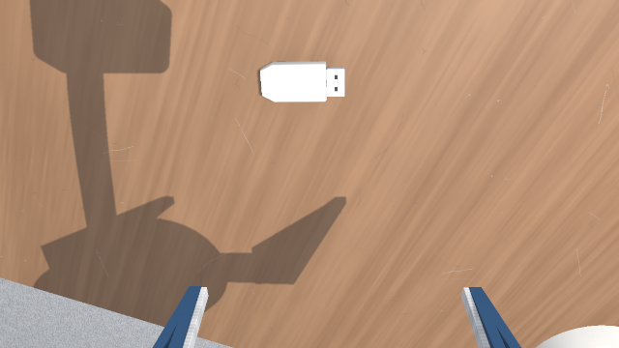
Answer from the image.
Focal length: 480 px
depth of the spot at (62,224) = 29.3 cm.
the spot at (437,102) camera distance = 24.0 cm.
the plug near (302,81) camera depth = 22.9 cm.
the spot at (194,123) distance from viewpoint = 25.2 cm.
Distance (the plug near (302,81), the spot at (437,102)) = 6.9 cm.
